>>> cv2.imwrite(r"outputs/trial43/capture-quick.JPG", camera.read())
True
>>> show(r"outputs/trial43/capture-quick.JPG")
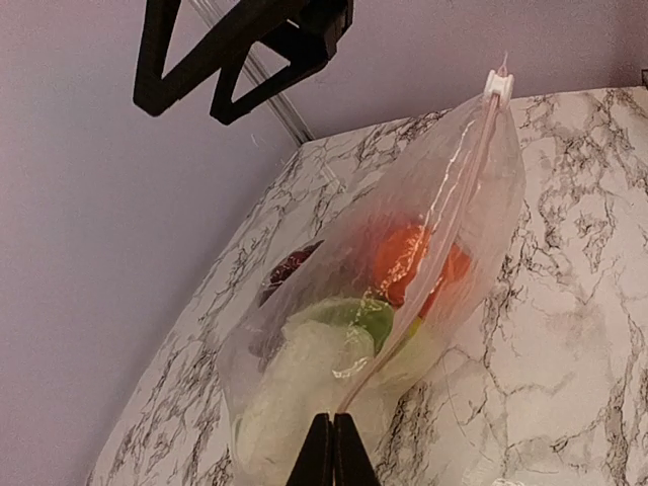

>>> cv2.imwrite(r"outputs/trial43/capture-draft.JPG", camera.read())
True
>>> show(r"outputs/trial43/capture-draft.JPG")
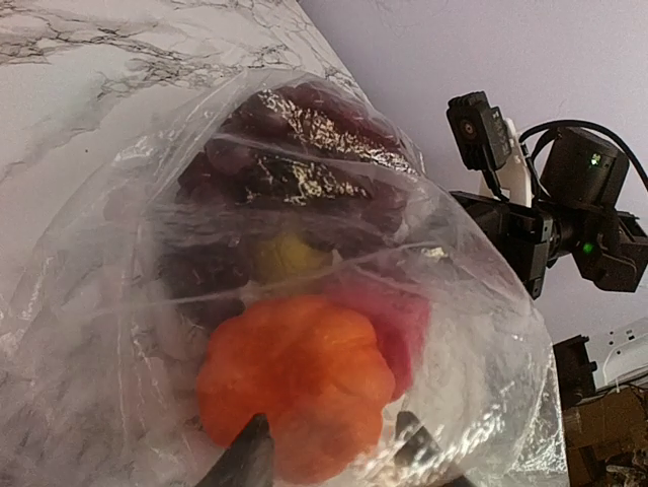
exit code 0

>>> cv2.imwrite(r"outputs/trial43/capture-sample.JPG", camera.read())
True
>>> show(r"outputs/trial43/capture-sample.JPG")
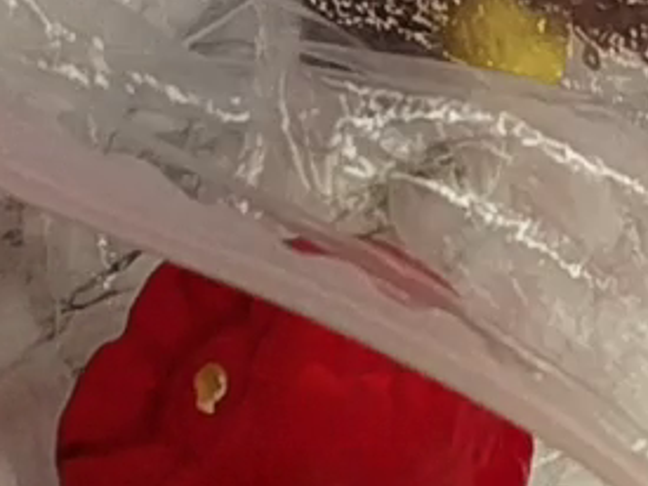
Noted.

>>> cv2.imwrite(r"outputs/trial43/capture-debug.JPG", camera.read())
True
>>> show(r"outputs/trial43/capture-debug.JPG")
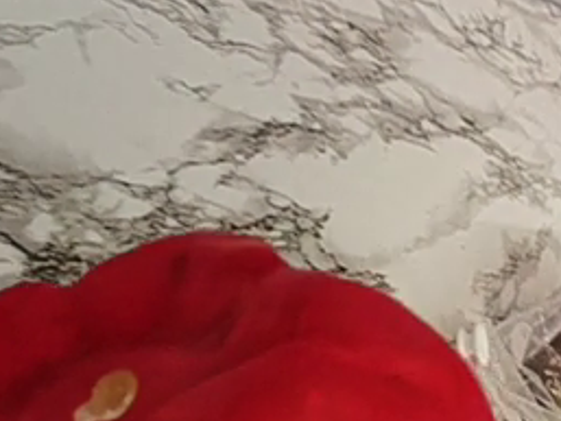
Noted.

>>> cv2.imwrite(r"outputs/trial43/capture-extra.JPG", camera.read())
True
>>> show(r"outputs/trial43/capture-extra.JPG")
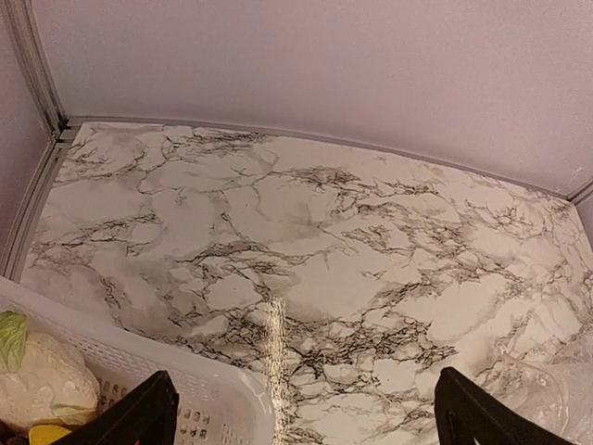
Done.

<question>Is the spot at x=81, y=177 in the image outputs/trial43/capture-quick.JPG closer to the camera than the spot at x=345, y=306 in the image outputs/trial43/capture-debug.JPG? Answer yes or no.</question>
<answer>No</answer>
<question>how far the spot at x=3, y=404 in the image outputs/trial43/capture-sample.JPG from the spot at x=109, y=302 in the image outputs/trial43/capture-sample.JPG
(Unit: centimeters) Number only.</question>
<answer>3.4</answer>
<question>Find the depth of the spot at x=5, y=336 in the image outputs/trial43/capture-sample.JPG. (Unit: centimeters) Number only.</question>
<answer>16.1</answer>
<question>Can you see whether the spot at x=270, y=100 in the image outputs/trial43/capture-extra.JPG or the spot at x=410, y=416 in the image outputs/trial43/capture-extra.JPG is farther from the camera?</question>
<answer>spot at x=270, y=100 in the image outputs/trial43/capture-extra.JPG</answer>
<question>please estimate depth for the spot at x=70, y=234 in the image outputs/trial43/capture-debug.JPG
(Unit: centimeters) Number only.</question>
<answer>30.4</answer>
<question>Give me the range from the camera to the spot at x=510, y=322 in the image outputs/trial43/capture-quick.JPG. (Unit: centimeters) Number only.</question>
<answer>25.5</answer>
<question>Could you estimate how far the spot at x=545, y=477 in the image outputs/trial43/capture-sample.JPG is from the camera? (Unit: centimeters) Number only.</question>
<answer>22.0</answer>
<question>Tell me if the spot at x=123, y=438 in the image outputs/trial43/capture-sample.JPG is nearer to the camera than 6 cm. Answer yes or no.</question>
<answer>No</answer>
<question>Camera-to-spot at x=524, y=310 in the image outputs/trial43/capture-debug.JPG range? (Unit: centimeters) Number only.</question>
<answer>47.4</answer>
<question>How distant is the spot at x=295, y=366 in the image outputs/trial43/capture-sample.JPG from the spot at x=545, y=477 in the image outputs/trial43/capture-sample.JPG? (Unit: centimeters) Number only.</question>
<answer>13.6</answer>
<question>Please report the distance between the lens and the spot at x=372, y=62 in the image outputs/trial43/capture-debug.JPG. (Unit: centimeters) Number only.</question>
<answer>48.7</answer>
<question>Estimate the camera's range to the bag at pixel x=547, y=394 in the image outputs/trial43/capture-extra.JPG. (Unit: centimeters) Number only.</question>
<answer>34.5</answer>
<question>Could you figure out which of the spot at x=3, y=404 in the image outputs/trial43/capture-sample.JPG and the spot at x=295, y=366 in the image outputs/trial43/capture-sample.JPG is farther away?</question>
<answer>spot at x=3, y=404 in the image outputs/trial43/capture-sample.JPG</answer>
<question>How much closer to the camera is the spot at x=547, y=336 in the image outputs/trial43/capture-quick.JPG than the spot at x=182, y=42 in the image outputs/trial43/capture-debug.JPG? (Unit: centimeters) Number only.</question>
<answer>16.2</answer>
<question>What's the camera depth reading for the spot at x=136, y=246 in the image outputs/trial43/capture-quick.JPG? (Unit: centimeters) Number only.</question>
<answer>52.6</answer>
